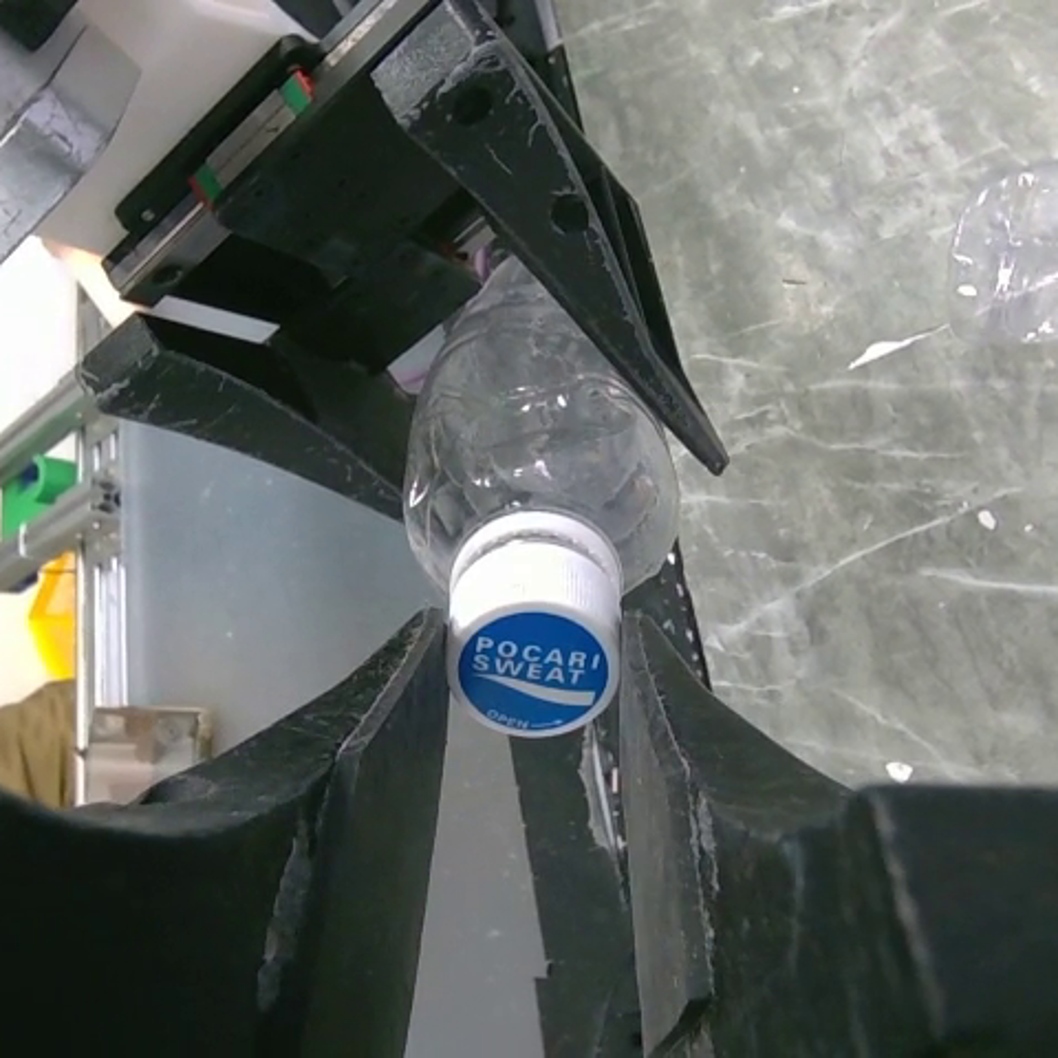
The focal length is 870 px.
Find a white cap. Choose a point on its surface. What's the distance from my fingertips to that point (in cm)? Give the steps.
Where the fingertips would meet: pixel (534, 632), depth ≈ 14.9 cm
White cap: pixel (536, 574), depth ≈ 13.7 cm
Forward = object depth − fingertip depth = 13.7 − 14.9 = -1.2 cm
Right of the fingertips ≈ 0.1 cm
Down from the fingertips ≈ -1.1 cm
Total distance = √(forward² + right² + down²) = √((-1.2)² + 0.1² + (-1.1)²) = 1.6 cm
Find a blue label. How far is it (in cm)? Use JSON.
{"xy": [532, 671], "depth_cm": 13.6}
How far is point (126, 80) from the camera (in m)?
0.126
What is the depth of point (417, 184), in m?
0.181
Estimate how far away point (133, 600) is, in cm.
70.3
